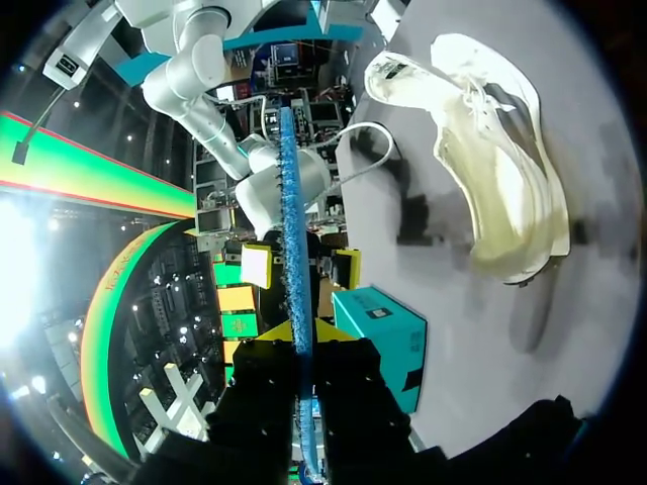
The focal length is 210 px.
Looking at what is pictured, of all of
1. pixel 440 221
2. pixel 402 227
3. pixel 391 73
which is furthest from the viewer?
pixel 402 227

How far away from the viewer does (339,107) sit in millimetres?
2365

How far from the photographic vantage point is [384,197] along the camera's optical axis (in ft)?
1.777

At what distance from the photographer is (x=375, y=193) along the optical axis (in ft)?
1.967

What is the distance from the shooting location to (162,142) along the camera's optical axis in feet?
12.178

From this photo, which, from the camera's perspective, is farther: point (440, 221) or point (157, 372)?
point (157, 372)

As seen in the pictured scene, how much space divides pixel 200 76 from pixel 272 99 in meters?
2.495

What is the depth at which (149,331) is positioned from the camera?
3361 mm

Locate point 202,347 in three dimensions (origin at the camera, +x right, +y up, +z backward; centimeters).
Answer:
(-331.5, -306.6, -505.4)

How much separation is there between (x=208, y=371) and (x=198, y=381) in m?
0.882

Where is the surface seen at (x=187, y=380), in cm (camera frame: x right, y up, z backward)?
(-335.1, -360.3, -393.3)

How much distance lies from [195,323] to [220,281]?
1.564m

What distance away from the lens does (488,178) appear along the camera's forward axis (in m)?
0.154

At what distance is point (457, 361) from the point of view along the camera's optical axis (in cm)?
27.3

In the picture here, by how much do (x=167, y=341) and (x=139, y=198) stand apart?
3.355m

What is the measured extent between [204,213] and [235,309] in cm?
467.8

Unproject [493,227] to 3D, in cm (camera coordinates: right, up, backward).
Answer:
(17.5, 1.4, -15.8)

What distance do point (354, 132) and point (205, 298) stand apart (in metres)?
6.512

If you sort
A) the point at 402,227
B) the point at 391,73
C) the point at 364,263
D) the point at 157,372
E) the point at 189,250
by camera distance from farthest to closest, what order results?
the point at 189,250
the point at 157,372
the point at 364,263
the point at 402,227
the point at 391,73

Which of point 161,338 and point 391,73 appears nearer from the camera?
point 391,73

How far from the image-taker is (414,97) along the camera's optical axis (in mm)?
150

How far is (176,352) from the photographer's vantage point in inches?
158.93

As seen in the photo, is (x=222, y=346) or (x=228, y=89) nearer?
(x=228, y=89)
